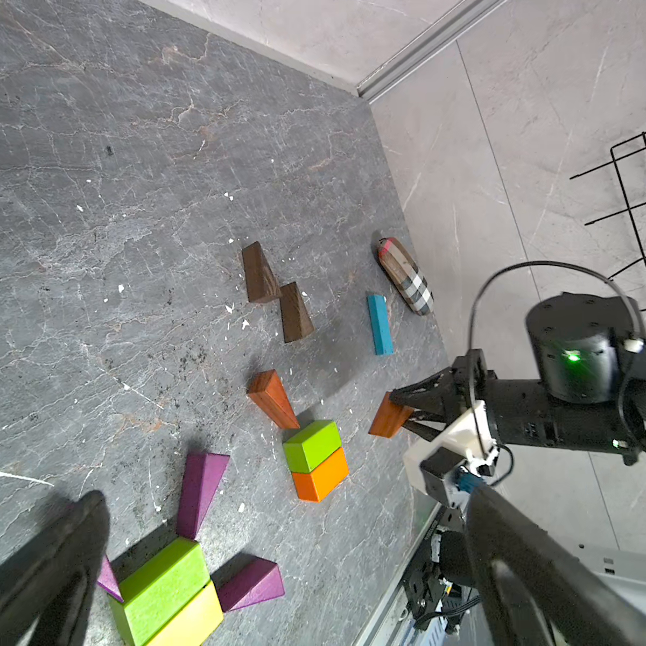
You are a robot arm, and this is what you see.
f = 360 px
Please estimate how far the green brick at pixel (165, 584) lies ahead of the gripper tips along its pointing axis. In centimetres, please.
Estimated 8.1 centimetres.

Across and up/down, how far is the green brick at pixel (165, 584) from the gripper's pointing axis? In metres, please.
It's 0.085 metres left and 0.185 metres down.

